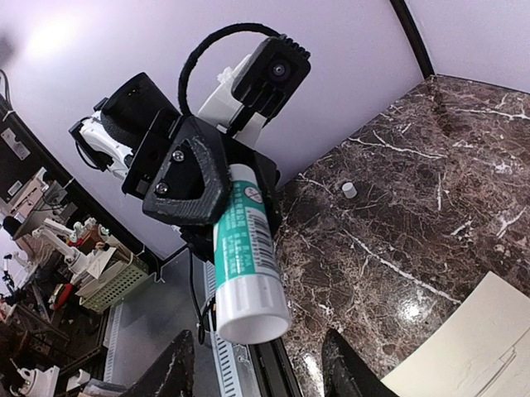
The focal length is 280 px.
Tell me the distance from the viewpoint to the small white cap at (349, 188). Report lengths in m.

About 0.531 meters.

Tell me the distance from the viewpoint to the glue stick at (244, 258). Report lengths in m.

About 0.091 meters.

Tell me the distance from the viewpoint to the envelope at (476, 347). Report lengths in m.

About 0.220 meters.

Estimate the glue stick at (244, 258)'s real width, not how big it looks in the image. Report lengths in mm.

Roughly 22 millimeters.

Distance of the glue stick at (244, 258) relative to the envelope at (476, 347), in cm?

The distance is about 31.6 centimeters.

